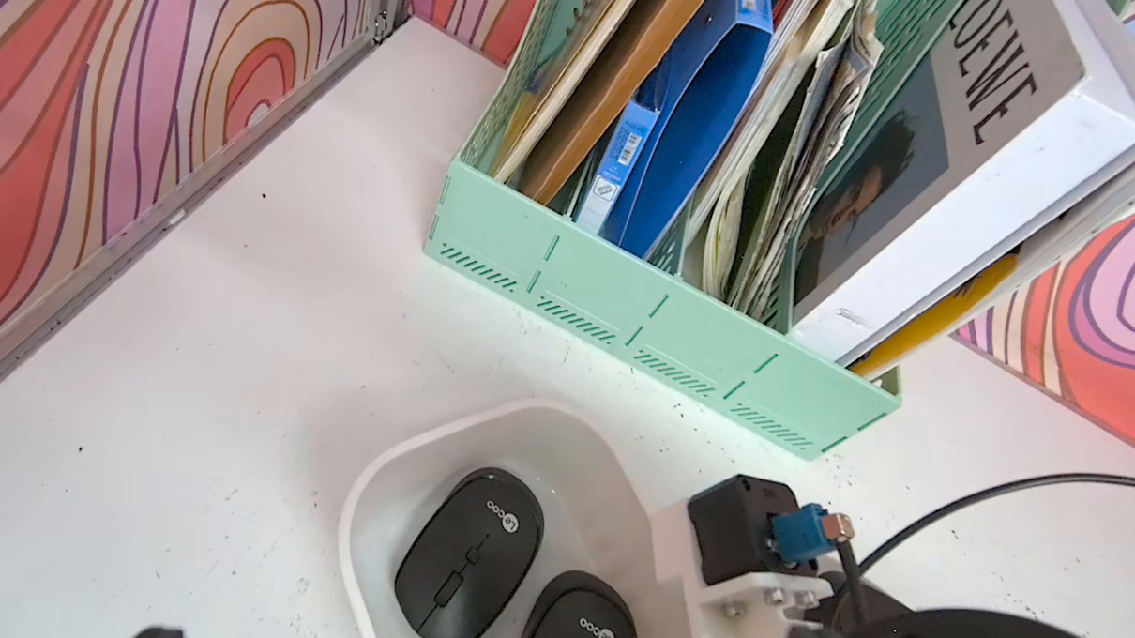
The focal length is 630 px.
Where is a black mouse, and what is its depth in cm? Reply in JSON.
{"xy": [462, 570], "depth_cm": 32.7}
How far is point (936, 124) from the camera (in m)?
0.36
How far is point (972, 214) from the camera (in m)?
0.32
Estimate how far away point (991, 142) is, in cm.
30.5
